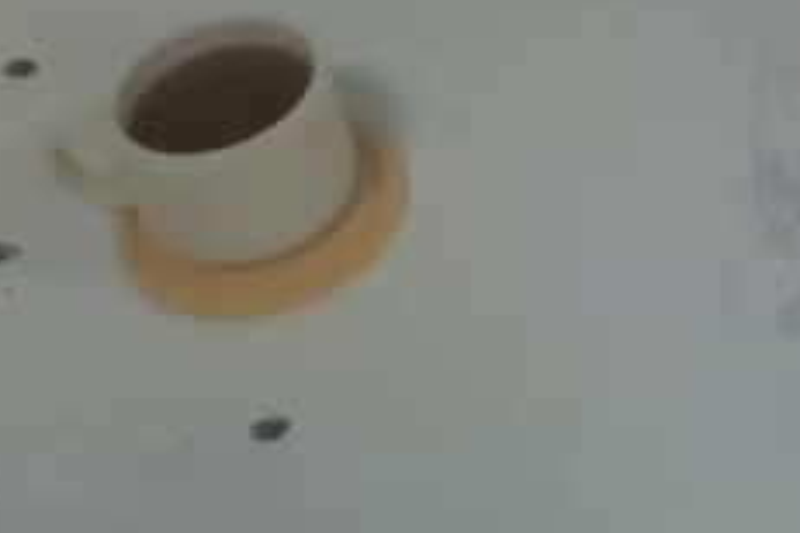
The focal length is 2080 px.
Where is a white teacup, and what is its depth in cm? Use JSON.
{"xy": [226, 133], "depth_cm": 51.1}
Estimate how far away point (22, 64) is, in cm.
58.6
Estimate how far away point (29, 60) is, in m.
0.587
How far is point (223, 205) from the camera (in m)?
0.486
